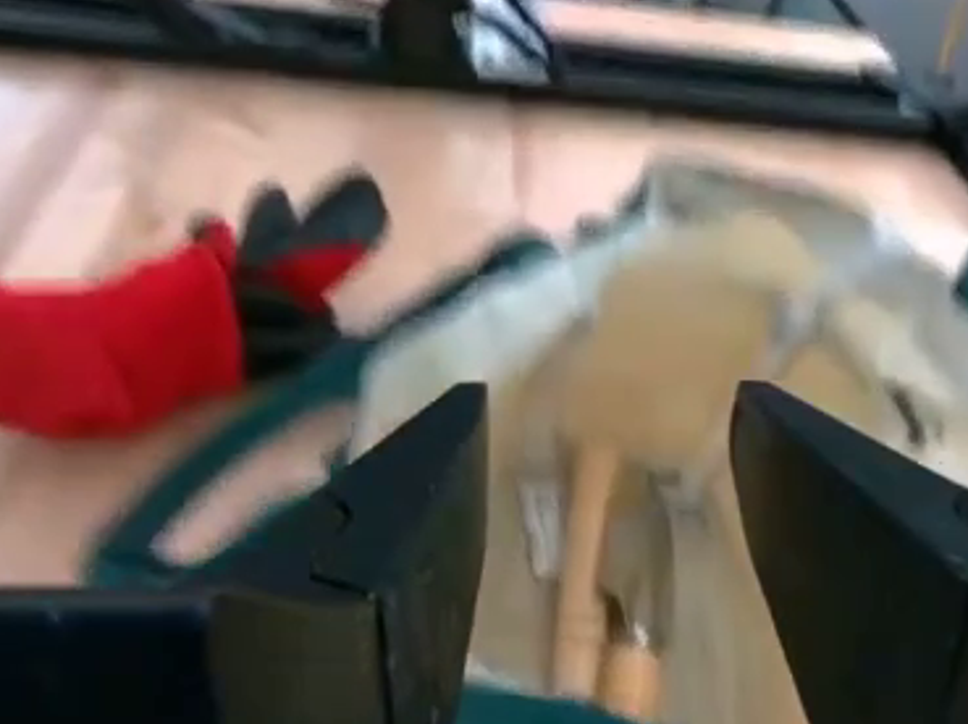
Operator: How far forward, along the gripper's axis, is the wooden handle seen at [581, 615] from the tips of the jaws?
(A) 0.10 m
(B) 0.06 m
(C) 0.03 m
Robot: A
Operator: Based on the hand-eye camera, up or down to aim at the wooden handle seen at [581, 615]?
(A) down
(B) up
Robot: A
